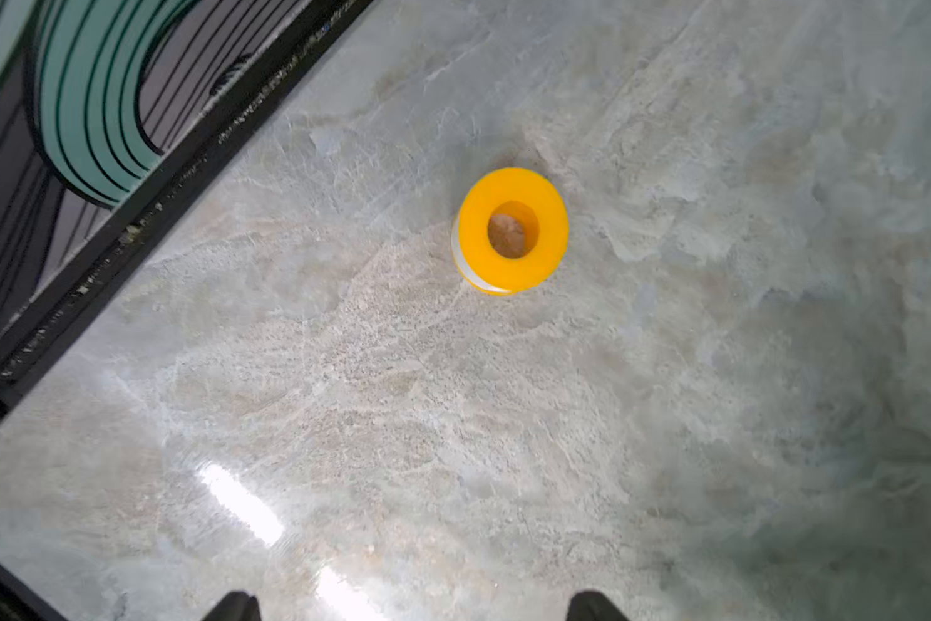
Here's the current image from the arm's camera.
> How big is the gap between the gripper tips and the yellow spool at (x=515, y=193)?
About 199 mm straight-line.
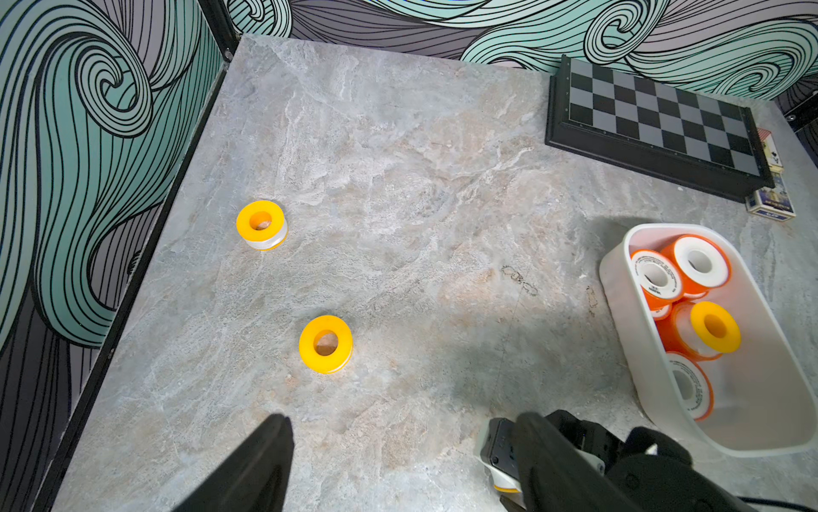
> How big is the gap between the gripper tips and the yellow sealing tape spool at (x=328, y=324)?
About 259 mm straight-line.
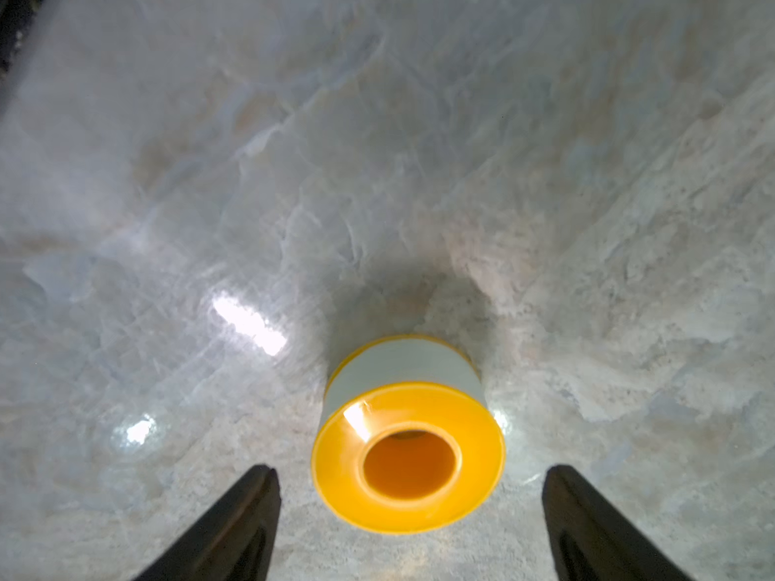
> How big is the gap between the gripper tips and the yellow spool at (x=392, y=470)?
About 15 mm straight-line.
